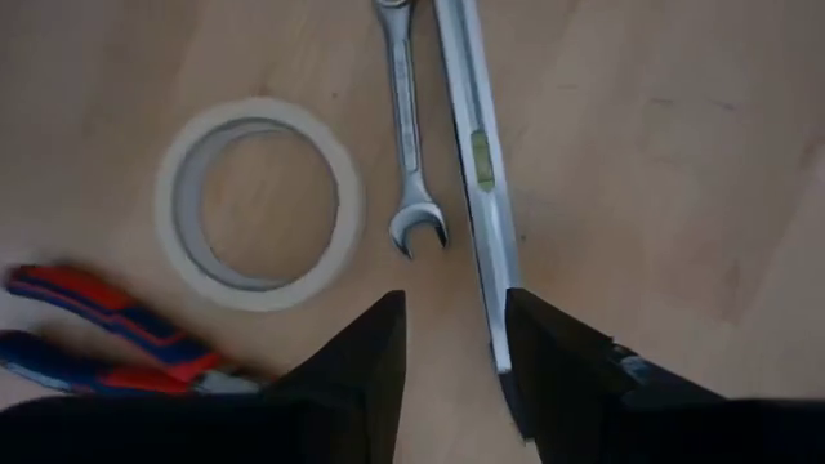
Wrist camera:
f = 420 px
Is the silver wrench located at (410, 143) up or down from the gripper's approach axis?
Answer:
Up
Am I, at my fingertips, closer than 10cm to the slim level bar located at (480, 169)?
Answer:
Yes
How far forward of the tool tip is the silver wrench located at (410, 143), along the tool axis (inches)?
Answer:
Approximately 4.3in
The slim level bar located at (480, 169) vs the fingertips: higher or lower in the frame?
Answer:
Higher
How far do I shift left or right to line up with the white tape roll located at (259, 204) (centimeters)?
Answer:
9.0cm left
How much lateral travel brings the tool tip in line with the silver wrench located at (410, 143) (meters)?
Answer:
0.013m left
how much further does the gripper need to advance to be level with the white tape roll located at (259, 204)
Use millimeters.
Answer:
Approximately 108mm
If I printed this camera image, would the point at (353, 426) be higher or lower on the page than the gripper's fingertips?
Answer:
Lower
